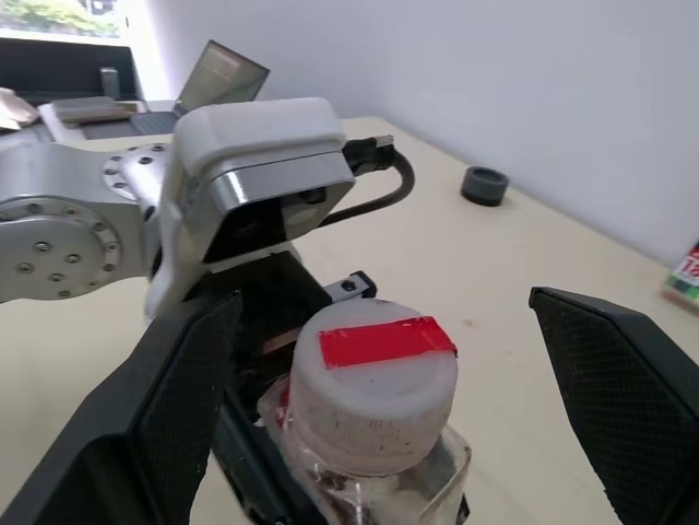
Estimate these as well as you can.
The straight-line distance between the surface at column 196, row 98 and the surface at column 682, row 494 is 1.218 metres.
The straight-line distance between the surface at column 133, row 167 and the surface at column 175, row 293 is 0.077 metres.
The straight-line distance between the surface at column 107, row 240 and the surface at column 74, row 185 is 0.026 metres.
By my estimate, the surface at column 209, row 318 is 0.083 metres from the camera.
The surface at column 196, row 98 has a depth from the camera of 1.105 metres.
